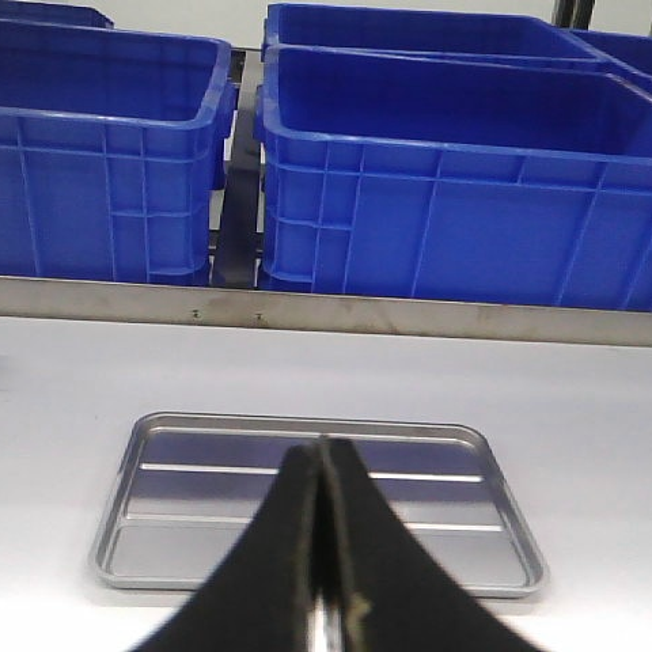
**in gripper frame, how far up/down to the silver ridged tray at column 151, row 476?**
Down by 6.6 inches

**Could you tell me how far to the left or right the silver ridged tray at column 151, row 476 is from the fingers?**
Left by 4.0 inches

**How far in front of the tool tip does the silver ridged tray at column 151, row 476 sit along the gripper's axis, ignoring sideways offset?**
9.8 inches

